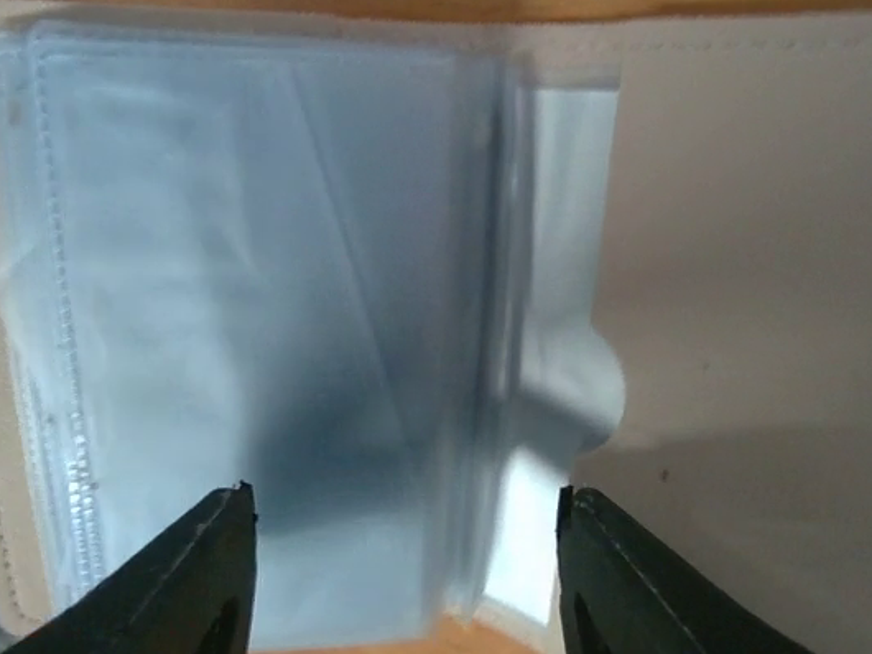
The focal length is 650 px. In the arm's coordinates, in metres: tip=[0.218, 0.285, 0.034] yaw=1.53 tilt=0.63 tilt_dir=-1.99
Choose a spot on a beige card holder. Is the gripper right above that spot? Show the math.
Beige card holder: pixel (762, 313)
Spot straight below the gripper: (454, 482)
Gap right in the picture ≈ 0.041 m
Gap up in the picture ≈ 0.034 m
Picture right, in the arm's axes = (cos(yaw), sin(yaw)) = (cos(1.53), sin(1.53)) = (0.041, 0.999)
Picture up, in the arm's axes = (-sin(yaw), cos(yaw)) = (-0.999, 0.041)
Move = gap right × picture right + gap up × picture up = 0.041 × (0.041, 0.999) + 0.034 × (-0.999, 0.041) = (-0.032, 0.042) m
Goal = tip + move = (0.218, 0.285) + (-0.032, 0.042) = (0.186, 0.327) m
Length of the move = √((-0.032)² + 0.042²) = 0.053 m
Lined up (within 0.02 m)? 0.053 ≥ 0.02, so no
